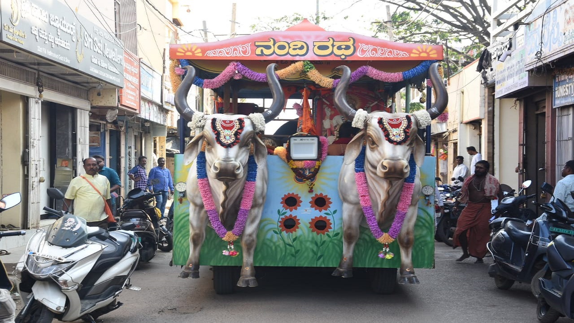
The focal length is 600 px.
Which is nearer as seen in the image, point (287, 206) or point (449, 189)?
point (287, 206)

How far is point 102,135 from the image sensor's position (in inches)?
640

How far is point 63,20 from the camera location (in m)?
10.2

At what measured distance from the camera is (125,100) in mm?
14656

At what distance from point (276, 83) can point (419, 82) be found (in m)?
2.43

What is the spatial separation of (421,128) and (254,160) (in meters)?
1.98

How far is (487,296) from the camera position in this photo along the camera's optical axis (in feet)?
22.2

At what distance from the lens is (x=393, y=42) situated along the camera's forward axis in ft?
21.5

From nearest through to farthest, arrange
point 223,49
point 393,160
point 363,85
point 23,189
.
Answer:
point 393,160
point 223,49
point 363,85
point 23,189

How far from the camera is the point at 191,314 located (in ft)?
19.1

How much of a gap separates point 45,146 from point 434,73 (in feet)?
30.8

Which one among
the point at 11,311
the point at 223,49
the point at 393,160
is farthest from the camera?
the point at 223,49

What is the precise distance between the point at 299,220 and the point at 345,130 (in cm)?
198

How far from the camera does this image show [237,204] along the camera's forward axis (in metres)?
5.96

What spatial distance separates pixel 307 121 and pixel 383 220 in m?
1.88

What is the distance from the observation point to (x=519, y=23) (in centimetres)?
1291

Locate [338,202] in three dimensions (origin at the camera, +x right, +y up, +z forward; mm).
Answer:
(532, -426, 6195)

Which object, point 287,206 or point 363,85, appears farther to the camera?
point 363,85

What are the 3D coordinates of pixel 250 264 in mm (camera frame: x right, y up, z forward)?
(-363, -1028, 6000)

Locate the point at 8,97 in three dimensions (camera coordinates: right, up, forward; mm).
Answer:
(-4780, 1096, 10352)

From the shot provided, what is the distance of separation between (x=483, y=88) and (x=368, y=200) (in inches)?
497

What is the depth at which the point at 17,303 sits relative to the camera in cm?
621

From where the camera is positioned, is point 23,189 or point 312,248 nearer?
point 312,248
